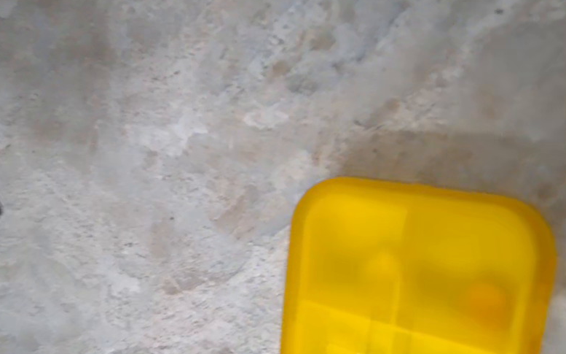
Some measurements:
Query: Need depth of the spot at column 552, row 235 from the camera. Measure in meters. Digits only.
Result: 0.13
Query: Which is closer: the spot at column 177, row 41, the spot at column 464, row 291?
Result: spot at column 464, row 291
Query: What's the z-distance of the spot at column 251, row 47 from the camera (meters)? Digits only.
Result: 0.18
